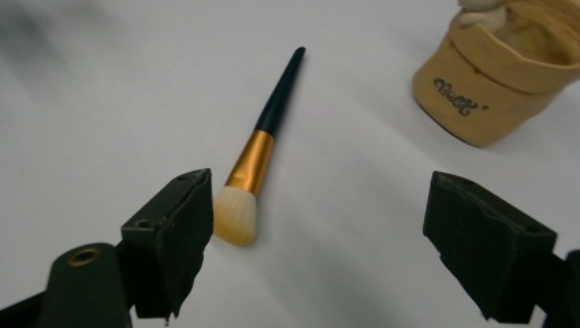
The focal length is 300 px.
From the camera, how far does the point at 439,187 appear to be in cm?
9.1

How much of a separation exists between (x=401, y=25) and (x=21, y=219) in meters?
0.345

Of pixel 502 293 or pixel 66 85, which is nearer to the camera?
pixel 502 293

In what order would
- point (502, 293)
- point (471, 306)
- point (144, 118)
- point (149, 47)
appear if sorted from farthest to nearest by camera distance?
1. point (149, 47)
2. point (144, 118)
3. point (471, 306)
4. point (502, 293)

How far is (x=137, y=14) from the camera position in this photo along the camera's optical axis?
30.9 centimetres

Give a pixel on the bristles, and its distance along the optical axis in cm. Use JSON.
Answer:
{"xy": [234, 217], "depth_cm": 17.8}

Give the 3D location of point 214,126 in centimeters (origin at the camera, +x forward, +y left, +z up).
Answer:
(23.2, 5.9, 2.9)

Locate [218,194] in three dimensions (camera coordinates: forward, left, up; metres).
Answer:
(0.192, 0.046, -0.020)

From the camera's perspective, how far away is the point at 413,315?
162 mm

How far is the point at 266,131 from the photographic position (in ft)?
0.689

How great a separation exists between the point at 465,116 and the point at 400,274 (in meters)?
0.112

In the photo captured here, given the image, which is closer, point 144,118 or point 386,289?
point 386,289

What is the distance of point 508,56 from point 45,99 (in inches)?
13.64

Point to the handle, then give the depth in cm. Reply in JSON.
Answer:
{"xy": [279, 92], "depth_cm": 23.2}

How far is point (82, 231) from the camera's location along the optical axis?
0.652ft

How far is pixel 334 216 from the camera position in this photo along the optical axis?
19.1cm

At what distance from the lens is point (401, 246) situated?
0.180 metres

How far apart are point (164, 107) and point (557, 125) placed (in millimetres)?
303

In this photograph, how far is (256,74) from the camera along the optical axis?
25.5cm
